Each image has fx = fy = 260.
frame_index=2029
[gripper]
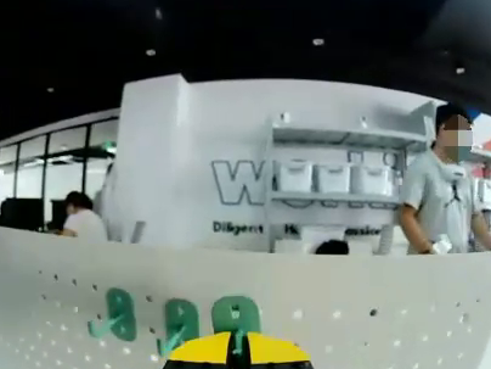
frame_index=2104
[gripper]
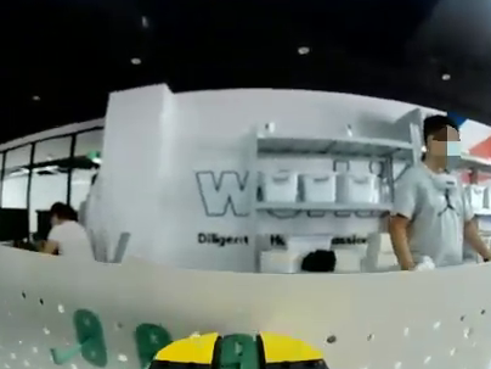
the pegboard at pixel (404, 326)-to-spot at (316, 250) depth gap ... 2.0 m.
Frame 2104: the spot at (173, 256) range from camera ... 2.6 m.
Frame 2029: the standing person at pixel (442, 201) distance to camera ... 1.0 m.
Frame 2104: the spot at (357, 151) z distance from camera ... 2.4 m.
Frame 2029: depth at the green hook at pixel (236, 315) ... 0.1 m.
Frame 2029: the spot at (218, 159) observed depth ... 2.7 m.
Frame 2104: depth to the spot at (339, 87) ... 2.6 m.
